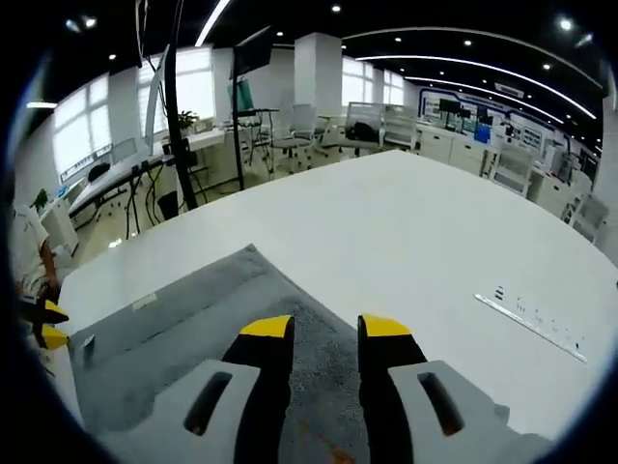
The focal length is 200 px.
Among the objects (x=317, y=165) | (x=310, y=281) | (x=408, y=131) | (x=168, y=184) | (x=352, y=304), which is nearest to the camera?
(x=352, y=304)

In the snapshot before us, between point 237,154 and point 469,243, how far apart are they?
1658mm

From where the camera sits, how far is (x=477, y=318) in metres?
0.157

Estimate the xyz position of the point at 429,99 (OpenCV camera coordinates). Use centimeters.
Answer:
(351.2, -409.7, 497.0)

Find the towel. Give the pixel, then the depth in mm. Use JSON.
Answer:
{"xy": [193, 338], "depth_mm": 146}

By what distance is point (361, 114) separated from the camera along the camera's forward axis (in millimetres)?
2332

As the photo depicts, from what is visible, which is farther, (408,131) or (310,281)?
(408,131)

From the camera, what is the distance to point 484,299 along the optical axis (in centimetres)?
17.6

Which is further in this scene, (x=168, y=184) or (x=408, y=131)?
(x=408, y=131)

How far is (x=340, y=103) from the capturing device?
388.3 centimetres

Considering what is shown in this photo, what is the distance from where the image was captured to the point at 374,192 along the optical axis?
1.355 feet

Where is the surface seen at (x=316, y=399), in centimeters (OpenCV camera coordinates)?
(-0.3, 12.9, 11.1)

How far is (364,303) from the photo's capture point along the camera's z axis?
0.193 m

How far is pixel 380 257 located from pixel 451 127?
5.716m

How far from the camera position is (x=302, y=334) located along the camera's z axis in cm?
16.2

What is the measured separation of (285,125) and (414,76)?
4787 mm

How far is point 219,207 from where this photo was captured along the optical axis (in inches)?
14.33

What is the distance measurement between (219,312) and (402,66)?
714.5 cm
